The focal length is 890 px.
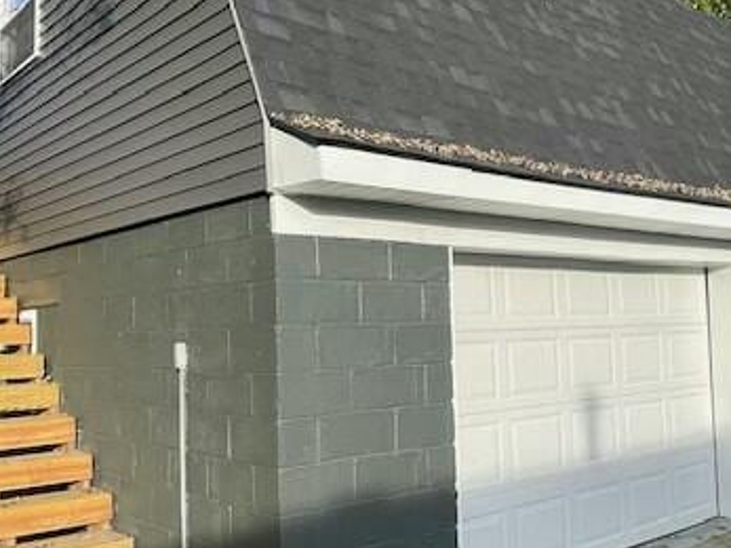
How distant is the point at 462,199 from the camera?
447 centimetres

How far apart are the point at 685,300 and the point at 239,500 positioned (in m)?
4.30

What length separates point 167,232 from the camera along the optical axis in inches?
193

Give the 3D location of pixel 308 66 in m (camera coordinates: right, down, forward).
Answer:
(-0.28, -1.03, 4.40)

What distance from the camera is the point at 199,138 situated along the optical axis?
179 inches

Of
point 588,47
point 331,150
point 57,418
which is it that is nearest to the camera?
point 331,150

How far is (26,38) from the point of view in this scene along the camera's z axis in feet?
22.9

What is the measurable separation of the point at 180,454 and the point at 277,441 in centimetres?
85

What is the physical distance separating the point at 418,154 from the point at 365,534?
71.8 inches

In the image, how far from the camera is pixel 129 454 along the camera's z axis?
507 cm

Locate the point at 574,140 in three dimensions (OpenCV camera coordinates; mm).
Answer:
(1338, -860, 5689)

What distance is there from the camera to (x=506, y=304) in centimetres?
552

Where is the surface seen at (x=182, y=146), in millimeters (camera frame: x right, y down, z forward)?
(-968, -674, 4693)

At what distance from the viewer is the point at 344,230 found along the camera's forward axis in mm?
4327

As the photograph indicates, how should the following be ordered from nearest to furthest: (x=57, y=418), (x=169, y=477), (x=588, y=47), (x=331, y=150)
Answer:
(x=331, y=150), (x=169, y=477), (x=57, y=418), (x=588, y=47)

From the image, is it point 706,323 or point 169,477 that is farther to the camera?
point 706,323

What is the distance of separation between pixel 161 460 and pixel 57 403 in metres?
1.50

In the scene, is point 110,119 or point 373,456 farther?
point 110,119

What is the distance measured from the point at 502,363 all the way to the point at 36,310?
11.0 feet

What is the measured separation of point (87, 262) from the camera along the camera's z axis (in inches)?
227

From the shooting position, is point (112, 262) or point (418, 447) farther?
point (112, 262)

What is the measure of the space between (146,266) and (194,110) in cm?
102

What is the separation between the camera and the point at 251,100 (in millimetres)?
4134
